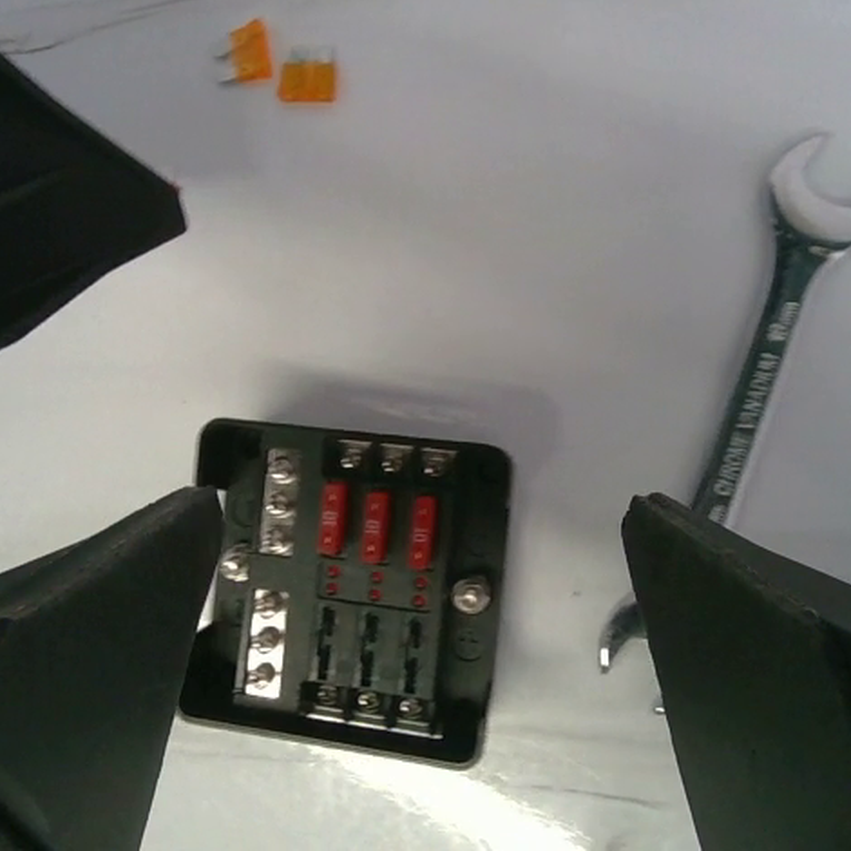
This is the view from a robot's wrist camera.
Q1. Say how far the tool tip is from the red fuse at column 424, row 515. Tell me briefly.
A1. About 4.1 centimeters straight-line.

Q2. Lateral offset direction of the fuse box at column 352, row 632 relative to the TCP: left or right? Tell me briefly.
A2. Left!

Q3. what's the forward distance to the steel wrench at column 819, row 230 from the fingertips along the approach axis
Tell me briefly.
A3. 9.1 centimeters or so.

Q4. Does the steel wrench at column 819, row 230 lie left or right of the jaws? Tell me briefly.
A4. The steel wrench at column 819, row 230? right.

